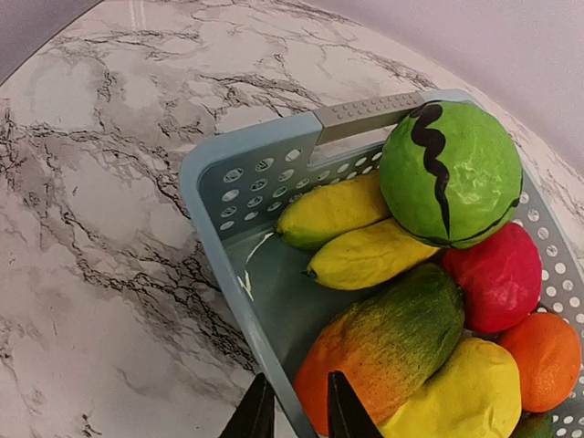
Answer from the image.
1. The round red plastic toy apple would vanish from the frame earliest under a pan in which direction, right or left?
Left
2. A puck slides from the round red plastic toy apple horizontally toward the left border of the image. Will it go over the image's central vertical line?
Yes
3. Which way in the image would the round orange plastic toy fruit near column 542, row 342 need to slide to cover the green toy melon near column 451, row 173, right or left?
Left
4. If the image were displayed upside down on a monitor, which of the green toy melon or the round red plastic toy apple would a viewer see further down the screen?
The green toy melon
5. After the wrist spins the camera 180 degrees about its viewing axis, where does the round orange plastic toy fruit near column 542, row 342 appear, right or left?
Left
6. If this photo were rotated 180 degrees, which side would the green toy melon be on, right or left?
Left
